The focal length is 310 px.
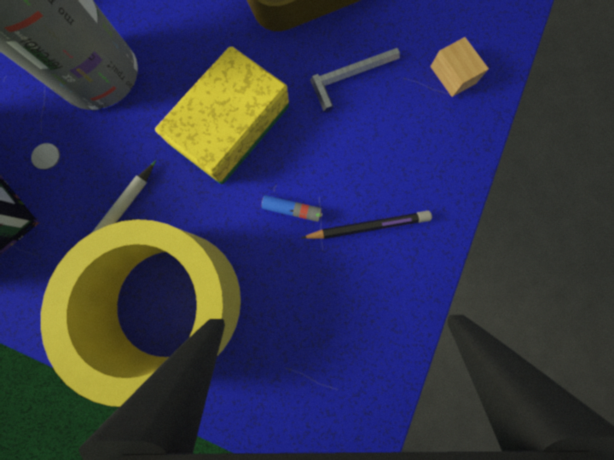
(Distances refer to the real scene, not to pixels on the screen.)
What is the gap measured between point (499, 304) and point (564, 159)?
1.873 ft

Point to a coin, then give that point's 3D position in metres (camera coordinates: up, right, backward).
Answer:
(45, 156), at (0.058, -0.206, -0.244)

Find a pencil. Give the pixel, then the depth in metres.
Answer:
(371, 226), 0.228 metres

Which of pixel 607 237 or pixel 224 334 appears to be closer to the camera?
pixel 224 334

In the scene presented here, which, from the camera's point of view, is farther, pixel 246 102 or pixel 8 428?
pixel 8 428

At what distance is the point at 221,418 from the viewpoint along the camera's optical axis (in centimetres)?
21.5

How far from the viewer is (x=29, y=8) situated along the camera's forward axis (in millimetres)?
165

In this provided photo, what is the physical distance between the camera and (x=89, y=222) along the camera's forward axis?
237 millimetres

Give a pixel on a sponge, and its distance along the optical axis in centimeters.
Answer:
(225, 114), 22.1 centimeters

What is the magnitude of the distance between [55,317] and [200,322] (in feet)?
0.278

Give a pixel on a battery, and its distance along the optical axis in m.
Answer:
(292, 208), 0.227 m

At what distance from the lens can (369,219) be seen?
236 millimetres

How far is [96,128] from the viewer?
0.819 feet

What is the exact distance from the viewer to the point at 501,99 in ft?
0.825

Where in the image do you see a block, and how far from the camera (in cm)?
[459, 66], 23.6 cm

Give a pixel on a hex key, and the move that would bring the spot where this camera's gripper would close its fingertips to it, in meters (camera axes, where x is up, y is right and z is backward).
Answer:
(348, 72), offset (0.168, 0.020, -0.105)

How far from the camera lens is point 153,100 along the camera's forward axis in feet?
0.830

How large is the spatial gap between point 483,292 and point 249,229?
1.027m

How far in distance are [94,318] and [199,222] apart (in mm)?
91

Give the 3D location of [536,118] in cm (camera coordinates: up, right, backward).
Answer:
(40.1, 82.8, -111.7)

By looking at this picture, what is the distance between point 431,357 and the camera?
0.724ft

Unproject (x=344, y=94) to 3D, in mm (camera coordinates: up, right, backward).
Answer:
(110, 31, -253)
